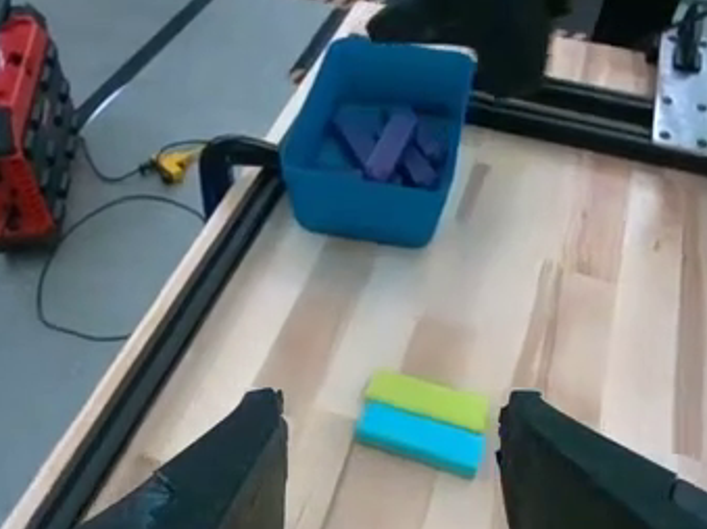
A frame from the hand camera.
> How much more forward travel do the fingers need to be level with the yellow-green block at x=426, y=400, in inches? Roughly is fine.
11 inches.
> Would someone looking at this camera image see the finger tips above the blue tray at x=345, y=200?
No.
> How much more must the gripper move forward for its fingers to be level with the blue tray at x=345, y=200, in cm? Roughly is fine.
39 centimeters.
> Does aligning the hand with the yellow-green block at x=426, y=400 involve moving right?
Yes.
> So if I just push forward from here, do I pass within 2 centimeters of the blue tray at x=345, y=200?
No.
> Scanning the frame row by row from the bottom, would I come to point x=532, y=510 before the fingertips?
Yes.
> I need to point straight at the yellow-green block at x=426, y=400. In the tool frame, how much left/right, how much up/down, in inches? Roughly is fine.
Right: 2 inches, then down: 6 inches.
